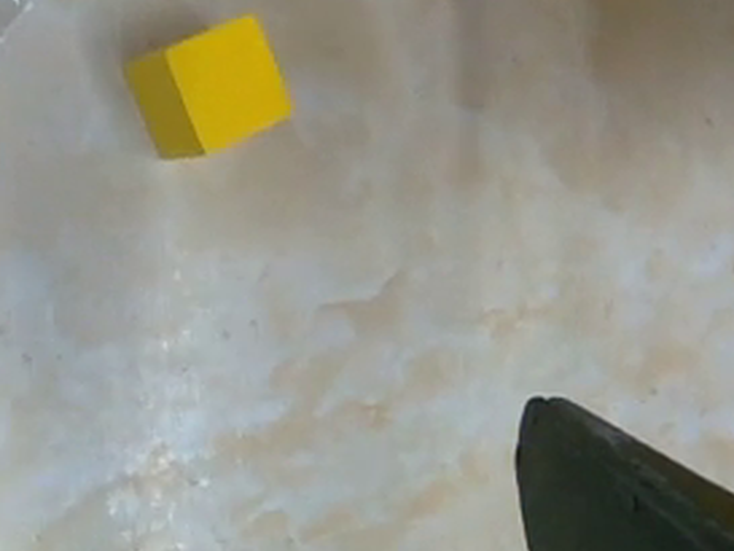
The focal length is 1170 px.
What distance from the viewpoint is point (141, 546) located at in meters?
0.278

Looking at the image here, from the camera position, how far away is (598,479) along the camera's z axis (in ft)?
0.414

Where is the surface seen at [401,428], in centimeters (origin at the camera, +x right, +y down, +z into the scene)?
(0.8, 4.1, 31.7)

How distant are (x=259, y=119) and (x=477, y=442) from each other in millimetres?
120

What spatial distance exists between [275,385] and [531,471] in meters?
0.152

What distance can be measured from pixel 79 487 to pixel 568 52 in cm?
18.4

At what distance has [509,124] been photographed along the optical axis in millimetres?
332

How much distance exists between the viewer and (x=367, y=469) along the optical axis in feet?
1.024

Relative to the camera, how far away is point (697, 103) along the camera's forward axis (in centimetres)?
37.1

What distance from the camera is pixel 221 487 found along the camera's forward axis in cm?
28.9

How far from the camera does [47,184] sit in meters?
0.261

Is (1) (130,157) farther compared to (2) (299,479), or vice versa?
(2) (299,479)

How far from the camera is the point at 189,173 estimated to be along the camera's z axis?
28.0cm

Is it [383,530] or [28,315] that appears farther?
[383,530]

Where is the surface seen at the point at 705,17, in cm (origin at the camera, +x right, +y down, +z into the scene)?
(10.0, -7.8, 37.1)

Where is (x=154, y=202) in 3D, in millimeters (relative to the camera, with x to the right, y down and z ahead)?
(-52, -17, 275)

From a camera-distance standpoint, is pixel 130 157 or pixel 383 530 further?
pixel 383 530

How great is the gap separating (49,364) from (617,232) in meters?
0.175

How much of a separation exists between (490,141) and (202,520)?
0.130 meters

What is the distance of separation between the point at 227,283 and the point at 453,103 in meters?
0.082

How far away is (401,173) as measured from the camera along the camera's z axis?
1.029 ft
